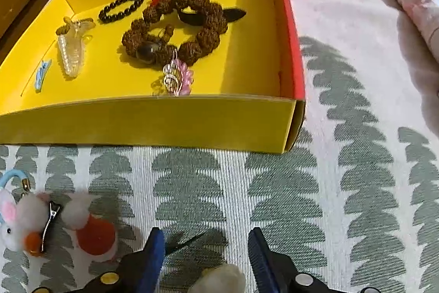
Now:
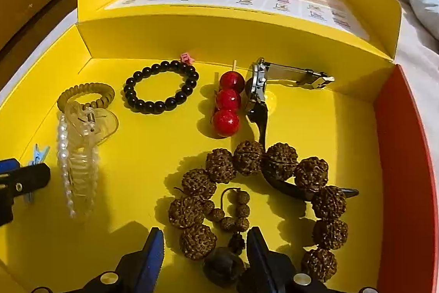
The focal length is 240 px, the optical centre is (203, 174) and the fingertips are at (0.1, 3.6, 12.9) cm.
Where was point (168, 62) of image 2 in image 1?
out of view
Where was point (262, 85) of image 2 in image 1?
out of view
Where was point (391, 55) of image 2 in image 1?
out of view
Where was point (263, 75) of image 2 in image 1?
out of view
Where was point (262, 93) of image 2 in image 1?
out of view
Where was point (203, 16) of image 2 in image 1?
out of view
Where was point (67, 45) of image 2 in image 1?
[55, 7]
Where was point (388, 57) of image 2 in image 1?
out of view
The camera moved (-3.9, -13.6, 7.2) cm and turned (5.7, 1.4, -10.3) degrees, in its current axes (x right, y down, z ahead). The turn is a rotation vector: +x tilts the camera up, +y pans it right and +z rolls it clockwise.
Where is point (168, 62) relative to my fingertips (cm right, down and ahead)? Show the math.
Same point in image 1: out of view, so can't triangulate
Estimated depth ≈ 20.8 cm
Right of the camera ≈ -3.4 cm
Down from the camera ≈ -10.6 cm
From the fingertips = (right, down, depth) - fingertips = (-3.4, -10.6, 20.8) - (0.1, 3.6, 12.9) = (-3.5, -14.2, 7.9) cm
Between the fingers? no
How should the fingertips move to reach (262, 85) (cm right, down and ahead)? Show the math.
Same point in image 1: out of view, so can't triangulate
Estimated depth ≈ 14.6 cm
Right of the camera ≈ 3.8 cm
Down from the camera ≈ -5.8 cm
From the fingertips = (right, down, depth) - fingertips = (3.8, -5.8, 14.6) - (0.1, 3.6, 12.9) = (3.7, -9.4, 1.7) cm
Between the fingers? no
